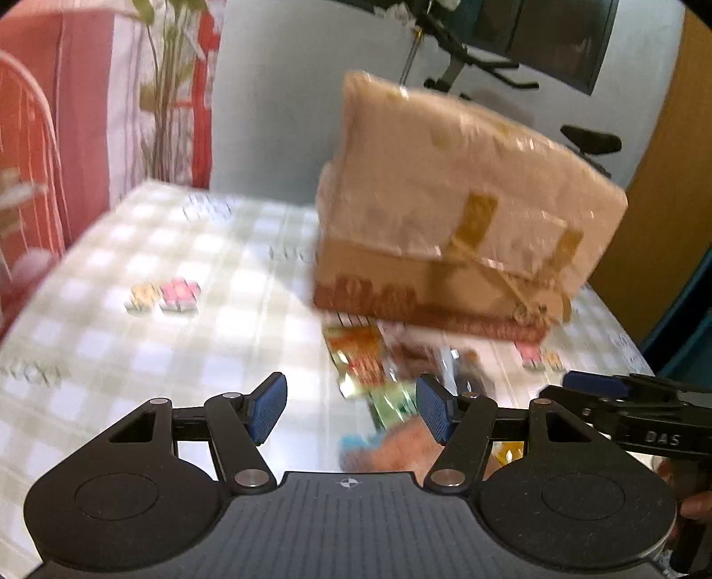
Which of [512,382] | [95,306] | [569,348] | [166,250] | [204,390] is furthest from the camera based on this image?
[569,348]

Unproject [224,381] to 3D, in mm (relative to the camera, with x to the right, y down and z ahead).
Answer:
(-100, 65, 249)

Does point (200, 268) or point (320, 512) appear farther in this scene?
point (200, 268)

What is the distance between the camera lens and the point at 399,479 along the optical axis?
0.059 m

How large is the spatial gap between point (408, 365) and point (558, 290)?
7.25 inches

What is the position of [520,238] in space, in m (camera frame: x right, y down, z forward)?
(0.154, -0.056, 0.268)

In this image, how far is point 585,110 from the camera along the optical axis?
36.80 inches

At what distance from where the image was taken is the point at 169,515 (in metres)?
0.044

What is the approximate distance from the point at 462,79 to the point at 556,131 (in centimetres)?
50.7

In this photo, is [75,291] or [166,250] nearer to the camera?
[75,291]

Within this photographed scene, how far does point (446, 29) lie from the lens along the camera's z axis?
98.8 cm

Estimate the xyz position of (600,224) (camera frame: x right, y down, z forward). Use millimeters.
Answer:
(247, -74, 252)

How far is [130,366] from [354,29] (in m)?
1.457

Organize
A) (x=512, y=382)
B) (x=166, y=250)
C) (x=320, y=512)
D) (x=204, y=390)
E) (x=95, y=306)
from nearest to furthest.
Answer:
(x=320, y=512), (x=204, y=390), (x=95, y=306), (x=512, y=382), (x=166, y=250)

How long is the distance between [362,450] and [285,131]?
4.193ft

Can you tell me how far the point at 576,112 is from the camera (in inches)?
38.18

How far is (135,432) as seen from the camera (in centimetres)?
7.4

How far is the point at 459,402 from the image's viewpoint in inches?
3.96

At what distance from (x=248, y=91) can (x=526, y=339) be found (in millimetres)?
1117

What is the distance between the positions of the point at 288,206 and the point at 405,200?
0.934 ft

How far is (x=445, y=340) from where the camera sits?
344 mm

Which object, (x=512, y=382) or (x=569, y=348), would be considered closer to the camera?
(x=512, y=382)

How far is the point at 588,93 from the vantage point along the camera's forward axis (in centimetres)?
90.4
